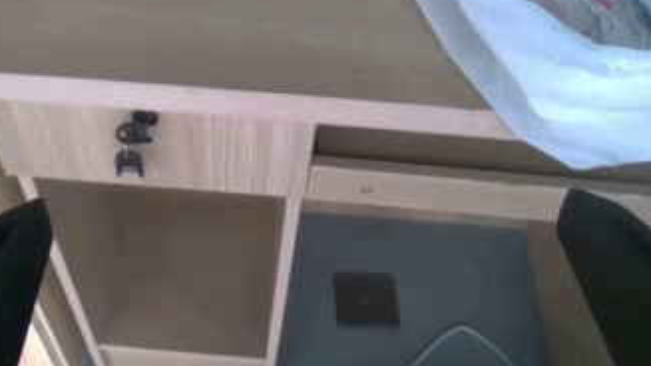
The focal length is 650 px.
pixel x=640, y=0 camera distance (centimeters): 59.6
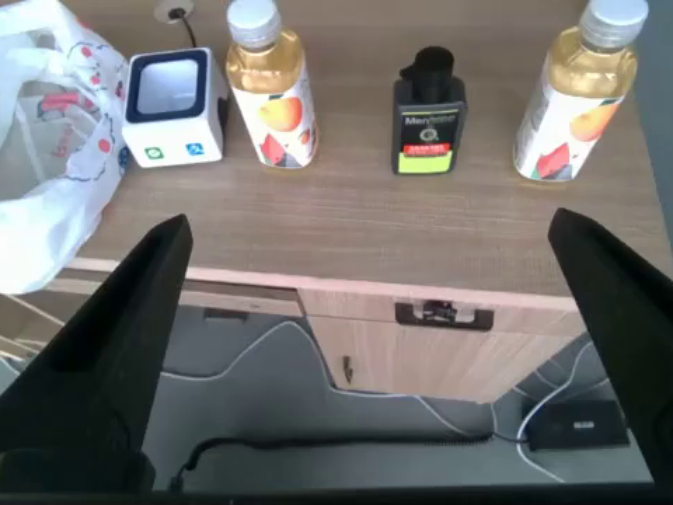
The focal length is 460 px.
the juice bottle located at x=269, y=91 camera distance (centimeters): 38.2
